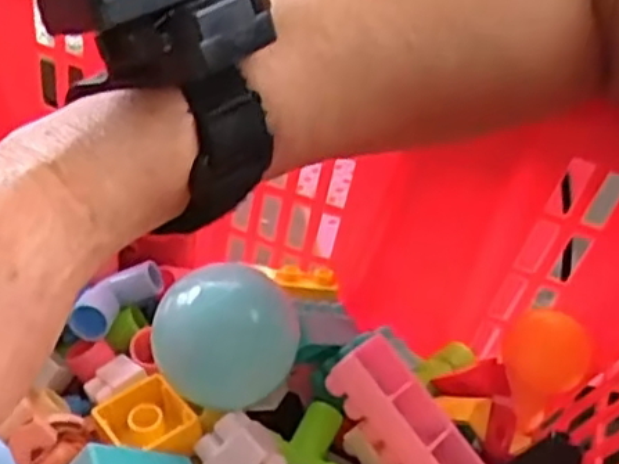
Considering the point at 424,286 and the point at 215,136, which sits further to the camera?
the point at 424,286

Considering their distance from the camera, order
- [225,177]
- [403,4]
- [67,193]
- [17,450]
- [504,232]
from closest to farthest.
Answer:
[67,193], [225,177], [403,4], [17,450], [504,232]

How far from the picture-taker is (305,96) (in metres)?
0.246

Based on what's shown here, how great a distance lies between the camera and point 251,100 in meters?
0.234

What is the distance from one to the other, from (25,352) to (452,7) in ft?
0.530

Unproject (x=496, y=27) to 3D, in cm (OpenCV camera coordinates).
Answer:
(5.6, -6.2, 26.7)

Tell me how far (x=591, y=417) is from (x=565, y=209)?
84 millimetres

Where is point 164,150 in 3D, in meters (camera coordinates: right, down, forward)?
(-0.037, -0.021, 0.218)

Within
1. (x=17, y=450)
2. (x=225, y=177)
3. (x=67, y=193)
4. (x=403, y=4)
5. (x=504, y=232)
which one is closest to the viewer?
(x=67, y=193)

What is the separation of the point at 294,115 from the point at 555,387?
0.192 metres

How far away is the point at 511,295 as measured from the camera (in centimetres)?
38.7

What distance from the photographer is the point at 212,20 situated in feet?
0.704

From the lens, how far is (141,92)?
0.736 feet

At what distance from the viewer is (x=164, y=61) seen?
0.716ft

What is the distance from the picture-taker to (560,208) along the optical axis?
1.137 ft

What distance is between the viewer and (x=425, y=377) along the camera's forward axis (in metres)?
0.381

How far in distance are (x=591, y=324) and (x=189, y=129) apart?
0.710ft

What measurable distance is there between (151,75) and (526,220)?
0.194 m

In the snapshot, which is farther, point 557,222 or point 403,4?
point 557,222

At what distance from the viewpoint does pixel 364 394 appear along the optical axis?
0.335 metres

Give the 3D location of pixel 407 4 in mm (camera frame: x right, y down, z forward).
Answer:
(29, -68, 261)

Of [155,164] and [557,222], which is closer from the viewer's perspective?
[155,164]

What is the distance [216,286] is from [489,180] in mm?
118
